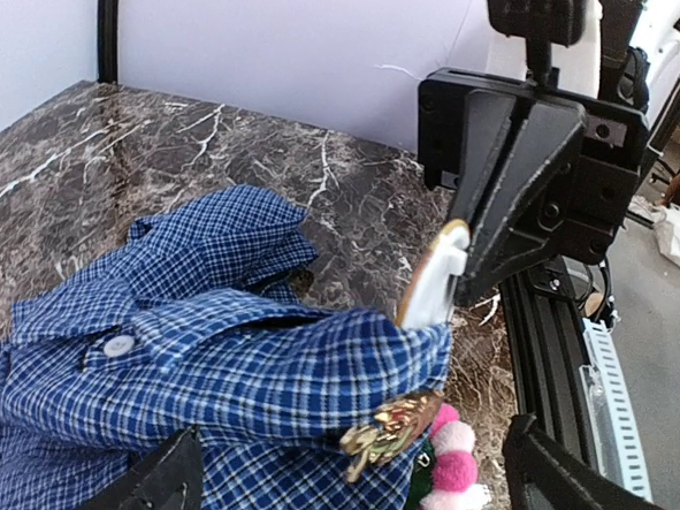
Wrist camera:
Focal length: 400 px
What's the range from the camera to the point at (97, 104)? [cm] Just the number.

50.4

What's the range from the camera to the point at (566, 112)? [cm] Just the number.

11.8

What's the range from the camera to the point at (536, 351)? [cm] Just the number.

35.1

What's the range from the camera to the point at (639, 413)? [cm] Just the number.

31.3

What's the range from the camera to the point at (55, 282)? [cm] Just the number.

28.1

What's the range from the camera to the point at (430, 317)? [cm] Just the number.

9.7

